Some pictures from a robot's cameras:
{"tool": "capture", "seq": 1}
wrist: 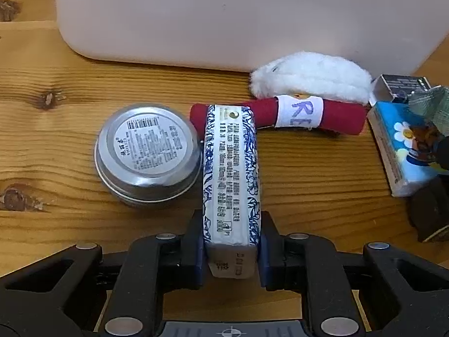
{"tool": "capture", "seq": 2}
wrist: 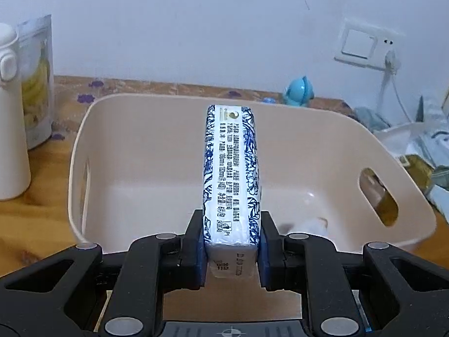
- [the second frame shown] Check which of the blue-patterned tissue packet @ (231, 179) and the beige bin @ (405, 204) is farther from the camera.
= beige bin
